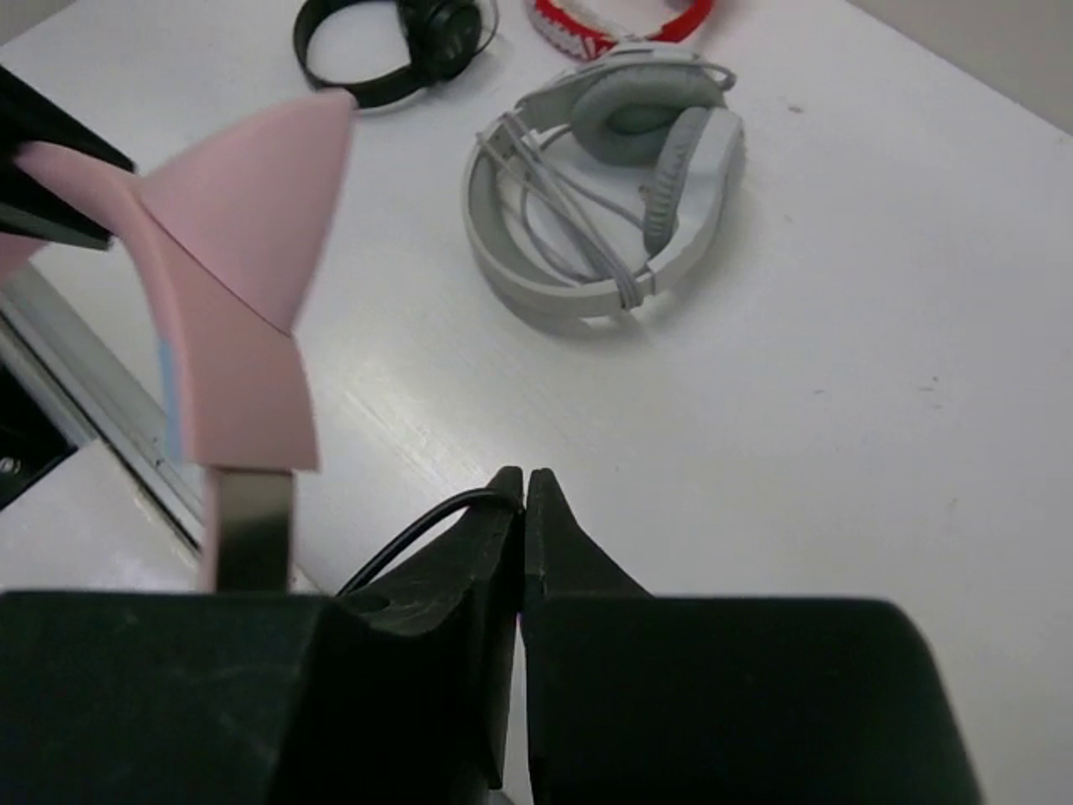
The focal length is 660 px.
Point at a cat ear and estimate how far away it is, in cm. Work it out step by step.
Location: (247, 200)
Endpoints: (205, 268), (352, 105)
Span in the image = sqrt((352 - 205)**2 + (268 - 105)**2) = 219 px
Real span ~ 4.5 cm
Distance from the camera = focal length * real span / span in the image = 660 * 4.5 / 219 = 13.6 cm
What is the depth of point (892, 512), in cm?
44.9
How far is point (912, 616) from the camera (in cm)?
42.5
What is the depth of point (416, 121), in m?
0.566
